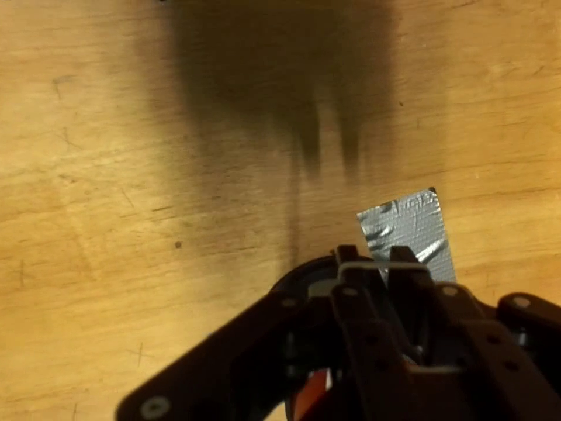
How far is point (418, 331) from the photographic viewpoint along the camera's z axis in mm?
137

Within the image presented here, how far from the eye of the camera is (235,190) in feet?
0.802

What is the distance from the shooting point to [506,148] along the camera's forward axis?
243mm

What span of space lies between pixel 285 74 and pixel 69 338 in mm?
210

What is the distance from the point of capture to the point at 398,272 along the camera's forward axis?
0.515 ft

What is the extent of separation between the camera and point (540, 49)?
224mm

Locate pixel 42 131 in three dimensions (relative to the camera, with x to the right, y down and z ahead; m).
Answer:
(-0.123, -0.041, 0.228)

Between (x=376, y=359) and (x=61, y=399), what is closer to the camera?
(x=376, y=359)

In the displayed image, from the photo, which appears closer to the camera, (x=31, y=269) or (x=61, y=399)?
(x=31, y=269)

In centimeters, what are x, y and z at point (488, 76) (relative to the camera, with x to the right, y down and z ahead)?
(11.2, -7.2, 22.7)

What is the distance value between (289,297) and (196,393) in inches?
1.64

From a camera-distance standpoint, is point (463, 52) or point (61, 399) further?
point (61, 399)

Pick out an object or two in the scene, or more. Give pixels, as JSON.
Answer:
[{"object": "pale rubber band", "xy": [388, 266]}]

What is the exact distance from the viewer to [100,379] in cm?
28.9

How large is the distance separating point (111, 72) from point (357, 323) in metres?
0.183

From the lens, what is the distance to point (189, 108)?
0.226 meters

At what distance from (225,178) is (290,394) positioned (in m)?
0.145

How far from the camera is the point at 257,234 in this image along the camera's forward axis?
0.255 m
